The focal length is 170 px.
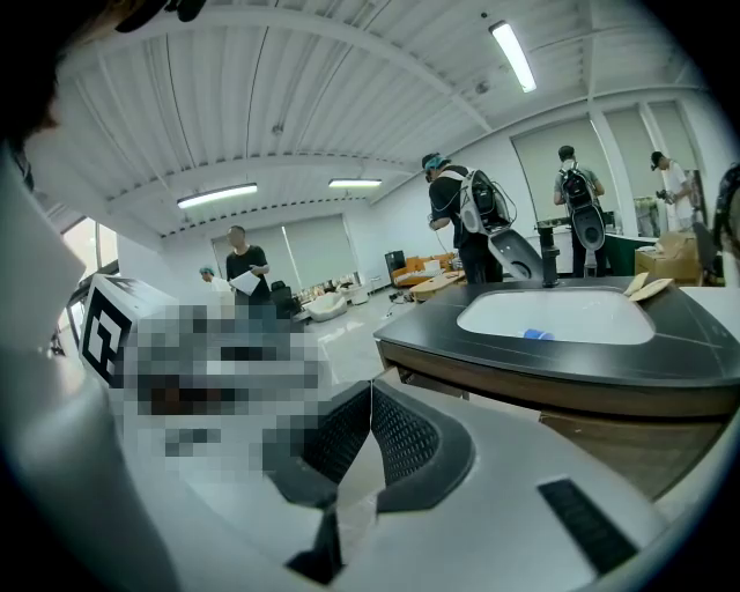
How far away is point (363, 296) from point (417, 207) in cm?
265.9

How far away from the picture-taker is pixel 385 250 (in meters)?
5.323

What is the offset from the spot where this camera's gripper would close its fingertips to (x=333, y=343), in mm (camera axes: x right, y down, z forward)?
(-552, 664, 2384)

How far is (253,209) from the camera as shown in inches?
130.90

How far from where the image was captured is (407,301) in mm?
3412

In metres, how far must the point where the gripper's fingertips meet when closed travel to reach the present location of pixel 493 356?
0.252

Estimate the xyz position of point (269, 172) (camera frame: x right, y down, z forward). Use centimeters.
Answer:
(-169.9, -205.3, 232.9)

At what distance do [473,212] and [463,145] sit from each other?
2.995 metres

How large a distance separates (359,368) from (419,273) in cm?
296.3

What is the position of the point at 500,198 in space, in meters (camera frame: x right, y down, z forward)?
(0.938, -0.709, 1.009)

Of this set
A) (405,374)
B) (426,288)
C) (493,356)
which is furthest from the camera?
(426,288)

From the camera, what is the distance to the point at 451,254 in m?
3.690

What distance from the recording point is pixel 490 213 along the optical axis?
100.8cm

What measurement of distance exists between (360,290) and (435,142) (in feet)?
12.313

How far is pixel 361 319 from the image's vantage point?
10.534ft

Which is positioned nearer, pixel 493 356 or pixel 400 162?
pixel 493 356

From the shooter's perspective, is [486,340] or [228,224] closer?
[486,340]

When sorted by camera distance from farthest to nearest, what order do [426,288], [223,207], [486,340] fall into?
[223,207] → [426,288] → [486,340]

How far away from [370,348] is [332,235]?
366.8 centimetres

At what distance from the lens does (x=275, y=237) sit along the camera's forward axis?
3.874 metres

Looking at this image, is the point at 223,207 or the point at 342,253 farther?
the point at 342,253

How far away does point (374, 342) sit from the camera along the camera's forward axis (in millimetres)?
2213

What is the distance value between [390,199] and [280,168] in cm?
319.3

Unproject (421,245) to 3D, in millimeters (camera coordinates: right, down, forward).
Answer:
(1287, -1282, 4322)

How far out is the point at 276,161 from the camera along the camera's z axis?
199.0cm

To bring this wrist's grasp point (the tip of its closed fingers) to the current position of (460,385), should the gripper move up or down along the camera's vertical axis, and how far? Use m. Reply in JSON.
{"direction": "down", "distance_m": 0.121}

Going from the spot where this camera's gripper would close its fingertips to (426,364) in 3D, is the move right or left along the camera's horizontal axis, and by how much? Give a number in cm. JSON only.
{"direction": "right", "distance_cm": 12.4}
